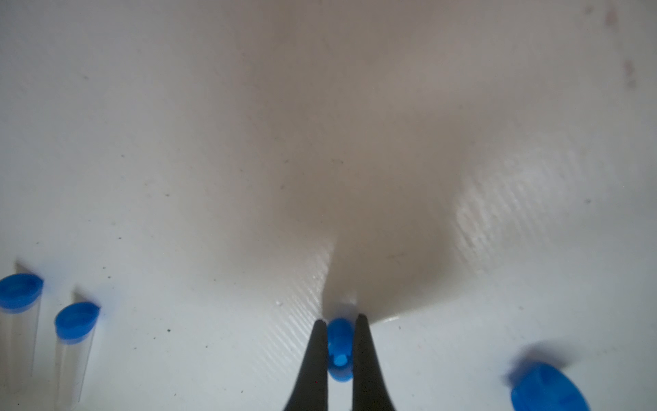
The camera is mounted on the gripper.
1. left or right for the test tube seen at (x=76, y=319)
left
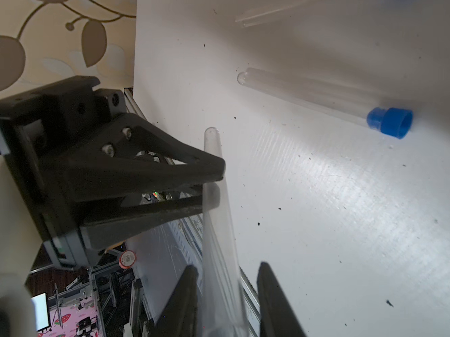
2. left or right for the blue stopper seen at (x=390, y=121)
right
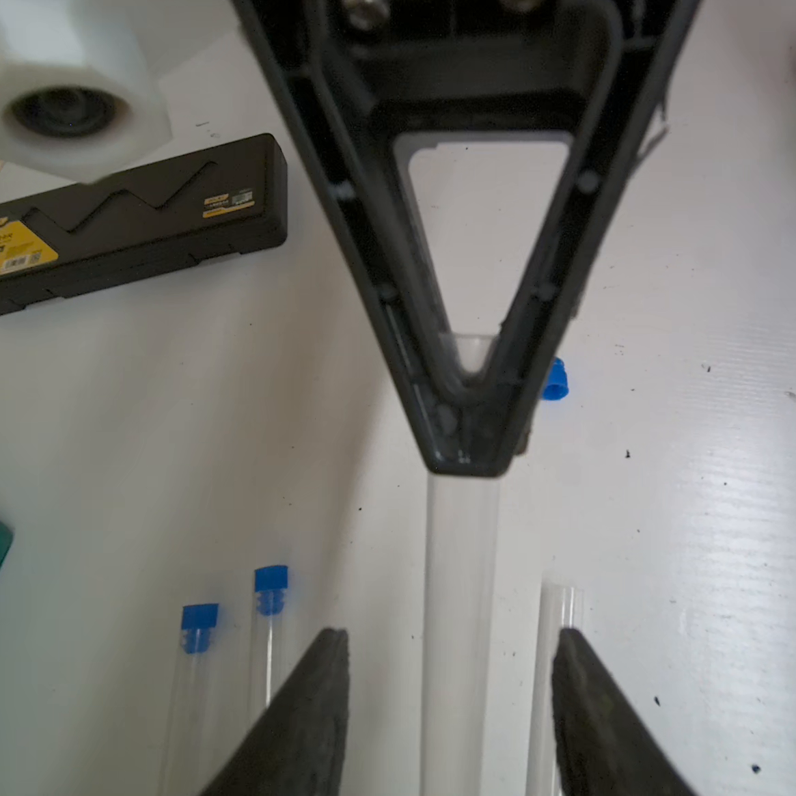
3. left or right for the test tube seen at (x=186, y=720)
left
